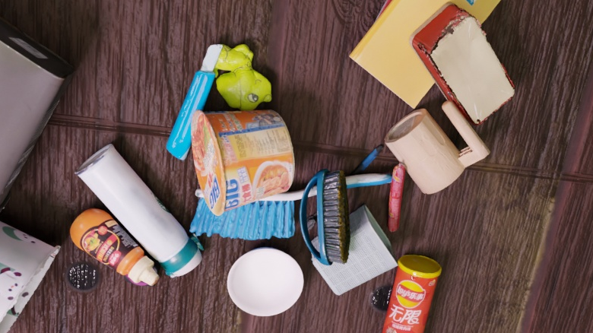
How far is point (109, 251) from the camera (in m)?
1.01
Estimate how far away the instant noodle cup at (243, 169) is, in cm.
99.5
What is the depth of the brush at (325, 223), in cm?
103.3
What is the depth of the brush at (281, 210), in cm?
107.6
